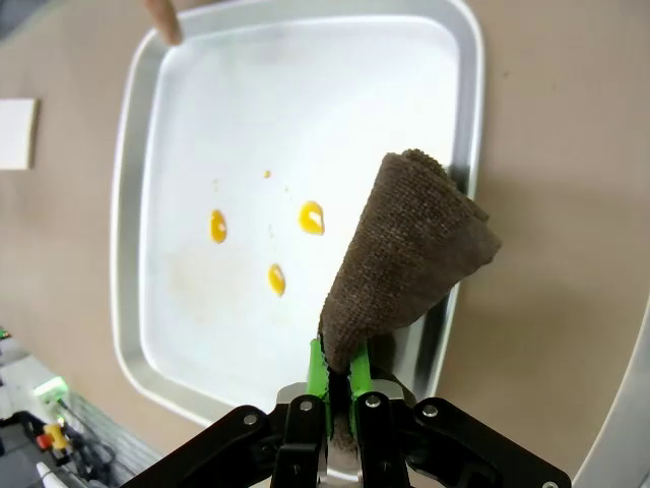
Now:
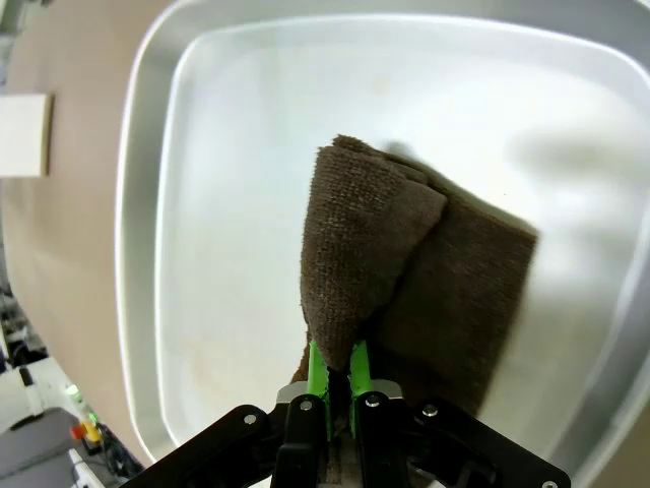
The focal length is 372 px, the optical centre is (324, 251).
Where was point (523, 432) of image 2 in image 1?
hidden
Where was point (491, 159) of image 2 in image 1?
[356, 89]
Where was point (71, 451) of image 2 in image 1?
[38, 465]
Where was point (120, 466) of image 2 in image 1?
[89, 470]
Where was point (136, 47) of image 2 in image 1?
[127, 53]
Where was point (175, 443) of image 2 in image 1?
[152, 366]
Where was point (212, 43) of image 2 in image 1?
[191, 46]
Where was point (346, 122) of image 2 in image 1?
[277, 83]
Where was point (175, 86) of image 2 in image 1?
[162, 76]
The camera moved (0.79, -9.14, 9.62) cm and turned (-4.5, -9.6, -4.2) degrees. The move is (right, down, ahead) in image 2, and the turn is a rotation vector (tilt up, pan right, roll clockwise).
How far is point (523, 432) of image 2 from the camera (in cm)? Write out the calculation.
Match in image 1: hidden, so can't triangulate
Estimated depth ≈ 13.2 cm
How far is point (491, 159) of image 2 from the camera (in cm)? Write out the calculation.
Match in image 1: (356, 89)
Lens distortion: too large to triangulate
Estimated depth ≈ 12.5 cm
